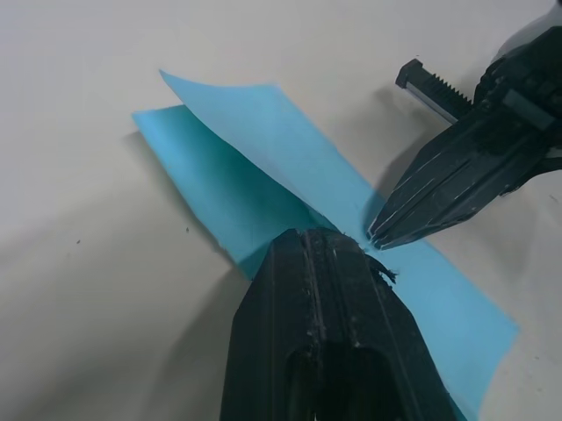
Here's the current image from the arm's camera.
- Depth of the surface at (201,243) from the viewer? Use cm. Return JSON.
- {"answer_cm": 10.8}
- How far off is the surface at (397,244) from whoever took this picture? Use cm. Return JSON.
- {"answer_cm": 11.9}
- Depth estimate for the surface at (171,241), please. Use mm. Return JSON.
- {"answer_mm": 106}
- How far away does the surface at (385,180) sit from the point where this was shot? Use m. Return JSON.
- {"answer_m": 0.151}
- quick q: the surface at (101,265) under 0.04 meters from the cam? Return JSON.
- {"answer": false}
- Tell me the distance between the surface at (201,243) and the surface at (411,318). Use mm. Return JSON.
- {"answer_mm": 66}
